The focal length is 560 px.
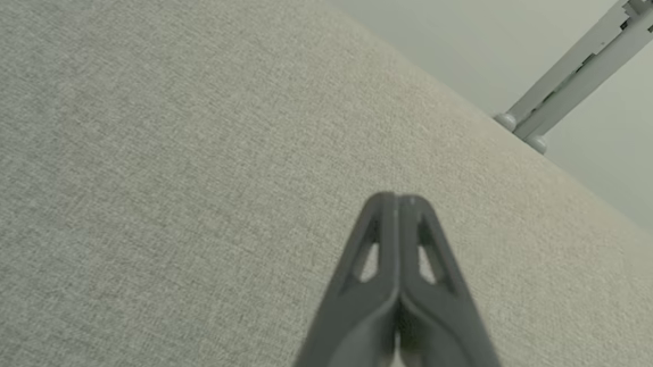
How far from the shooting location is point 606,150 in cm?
87.5

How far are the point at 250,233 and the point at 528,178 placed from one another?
271 millimetres

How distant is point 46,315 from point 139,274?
3.3 centimetres

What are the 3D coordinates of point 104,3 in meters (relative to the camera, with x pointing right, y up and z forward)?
(-0.114, 0.093, 0.296)

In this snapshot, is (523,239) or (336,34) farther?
(336,34)

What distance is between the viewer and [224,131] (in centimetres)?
27.7

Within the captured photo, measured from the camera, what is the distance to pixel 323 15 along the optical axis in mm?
426

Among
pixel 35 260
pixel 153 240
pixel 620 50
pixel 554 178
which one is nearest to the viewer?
pixel 35 260

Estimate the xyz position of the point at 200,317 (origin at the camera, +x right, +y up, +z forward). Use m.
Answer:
(-0.046, -0.050, 0.212)

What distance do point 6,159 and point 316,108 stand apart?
6.53 inches

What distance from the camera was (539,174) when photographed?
0.452 metres

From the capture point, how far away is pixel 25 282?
19.0cm

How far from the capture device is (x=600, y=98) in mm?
828

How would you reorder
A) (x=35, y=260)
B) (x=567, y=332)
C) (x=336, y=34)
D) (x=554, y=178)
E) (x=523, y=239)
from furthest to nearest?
(x=554, y=178), (x=336, y=34), (x=523, y=239), (x=567, y=332), (x=35, y=260)

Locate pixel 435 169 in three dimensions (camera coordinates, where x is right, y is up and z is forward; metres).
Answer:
(0.071, 0.009, 0.357)

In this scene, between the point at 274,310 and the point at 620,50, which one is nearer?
the point at 274,310

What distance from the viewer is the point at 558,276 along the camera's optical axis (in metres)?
0.353

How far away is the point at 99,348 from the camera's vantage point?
0.624 ft

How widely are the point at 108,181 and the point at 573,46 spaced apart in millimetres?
745

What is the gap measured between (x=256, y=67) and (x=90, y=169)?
0.127m

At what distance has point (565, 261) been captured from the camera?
1.223ft

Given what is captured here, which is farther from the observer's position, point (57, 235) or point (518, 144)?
point (518, 144)

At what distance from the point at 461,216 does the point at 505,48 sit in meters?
0.556
